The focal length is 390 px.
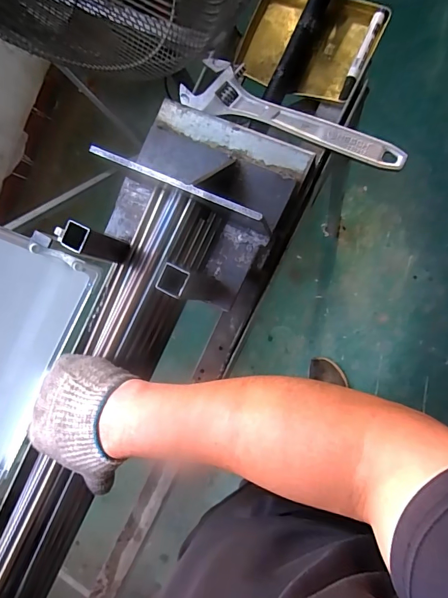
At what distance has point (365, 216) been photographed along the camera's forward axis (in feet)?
4.451

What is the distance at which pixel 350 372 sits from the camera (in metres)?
1.314

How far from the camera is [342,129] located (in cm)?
46.7

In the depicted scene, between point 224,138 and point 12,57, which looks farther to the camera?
point 12,57

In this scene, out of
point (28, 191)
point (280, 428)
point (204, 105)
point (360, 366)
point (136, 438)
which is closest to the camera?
point (280, 428)

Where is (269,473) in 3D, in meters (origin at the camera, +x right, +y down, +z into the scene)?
(0.035, 0.133, 0.296)

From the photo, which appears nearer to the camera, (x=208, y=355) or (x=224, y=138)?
(x=224, y=138)

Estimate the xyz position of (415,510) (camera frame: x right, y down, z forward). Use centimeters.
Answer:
(10.7, 11.8, 21.7)

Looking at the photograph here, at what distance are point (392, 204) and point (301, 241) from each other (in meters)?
0.342

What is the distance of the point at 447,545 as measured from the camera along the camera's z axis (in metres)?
0.191

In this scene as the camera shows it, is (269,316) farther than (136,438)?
Yes

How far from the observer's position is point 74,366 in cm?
38.6

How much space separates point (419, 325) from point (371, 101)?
80.5cm

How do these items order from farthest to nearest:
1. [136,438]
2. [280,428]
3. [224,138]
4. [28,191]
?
[28,191] > [224,138] > [136,438] > [280,428]

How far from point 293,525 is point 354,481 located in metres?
0.110

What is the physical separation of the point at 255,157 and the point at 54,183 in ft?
4.915

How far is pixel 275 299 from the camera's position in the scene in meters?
1.394

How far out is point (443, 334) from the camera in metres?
1.302

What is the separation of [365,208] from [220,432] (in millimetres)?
1237

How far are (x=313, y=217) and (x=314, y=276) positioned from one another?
0.205 meters

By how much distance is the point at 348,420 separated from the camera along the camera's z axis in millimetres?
278

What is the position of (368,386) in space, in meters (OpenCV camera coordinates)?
(0.483, 0.294, 1.295)

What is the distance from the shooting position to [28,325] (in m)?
0.897
